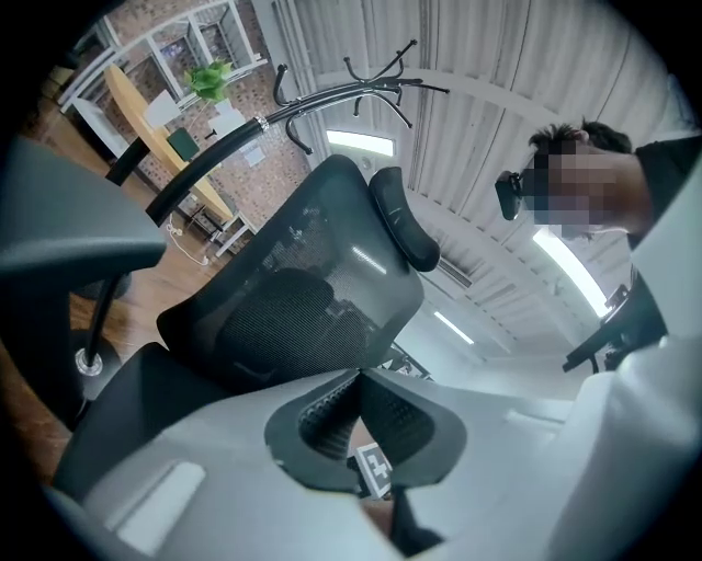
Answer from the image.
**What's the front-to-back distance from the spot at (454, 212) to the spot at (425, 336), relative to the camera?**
Approx. 1.87 metres

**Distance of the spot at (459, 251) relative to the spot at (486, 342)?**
Approx. 2.27 metres

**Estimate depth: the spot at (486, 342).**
Approx. 2.97 metres

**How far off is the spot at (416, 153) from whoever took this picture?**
Approx. 1.72 metres

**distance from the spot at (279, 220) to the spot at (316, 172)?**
Approx. 0.13 metres

